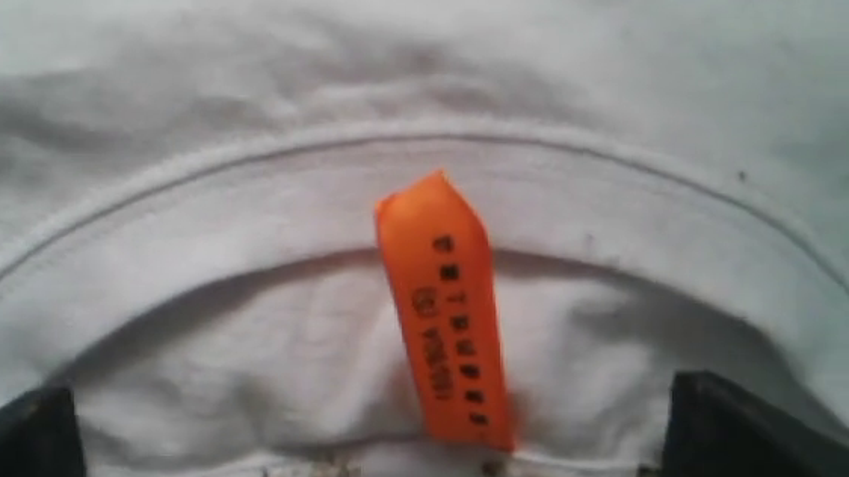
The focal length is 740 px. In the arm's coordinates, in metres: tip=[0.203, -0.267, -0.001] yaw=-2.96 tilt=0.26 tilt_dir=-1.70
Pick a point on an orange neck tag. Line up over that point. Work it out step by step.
Orange neck tag: at (449, 317)
Where the gripper would land: (372, 430)
Error right in the picture ≈ 0.010 m
Error up in the picture ≈ 0.023 m
Picture right, in the arm's axes = (cos(yaw), sin(yaw)) = (cos(-2.96), sin(-2.96)) = (-0.984, -0.181)
Picture up, in the arm's axes = (-sin(yaw), cos(yaw)) = (0.181, -0.984)
Move = error right × picture right + error up × picture up = 0.010 × (-0.984, -0.181) + 0.023 × (0.181, -0.984) = (-0.006, -0.024) m
Goal = tip + move = (0.203, -0.267) + (-0.006, -0.024) = (0.197, -0.291) m
Distance to move = √((-0.006)² + (-0.024)²) = 0.025 m
Lined up to begin with (within 0.02 m)? 0.025 ≥ 0.02, so no
